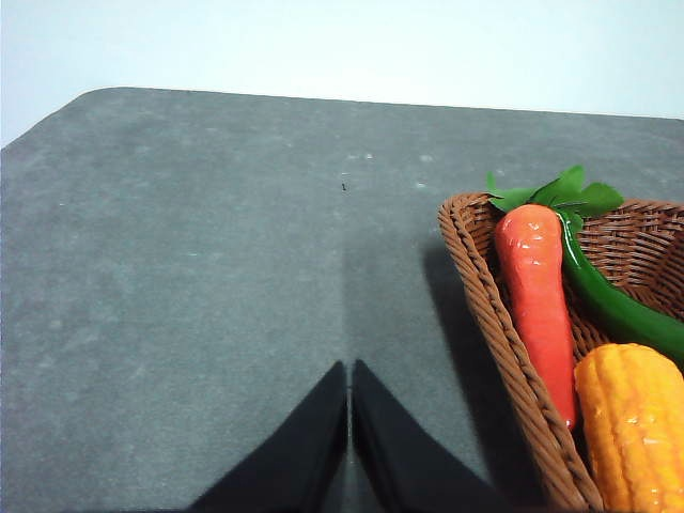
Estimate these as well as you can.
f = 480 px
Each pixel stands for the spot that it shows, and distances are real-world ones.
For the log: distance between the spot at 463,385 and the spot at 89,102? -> 61.3 centimeters
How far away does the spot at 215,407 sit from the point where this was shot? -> 25.5 centimeters
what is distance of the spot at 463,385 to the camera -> 27.9 centimeters
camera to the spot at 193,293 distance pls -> 33.0 centimeters
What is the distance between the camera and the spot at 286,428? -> 9.1 centimeters
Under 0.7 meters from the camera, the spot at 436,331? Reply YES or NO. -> YES
